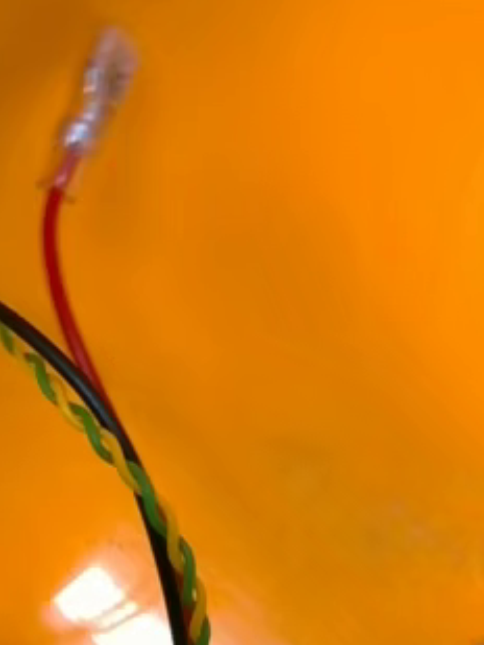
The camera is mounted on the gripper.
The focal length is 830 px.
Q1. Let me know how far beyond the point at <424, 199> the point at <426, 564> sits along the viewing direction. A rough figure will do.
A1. Around 1 inch

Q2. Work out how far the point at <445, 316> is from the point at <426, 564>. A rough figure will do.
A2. Around 2 inches

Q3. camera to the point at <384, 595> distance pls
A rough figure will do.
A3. Around 6 inches

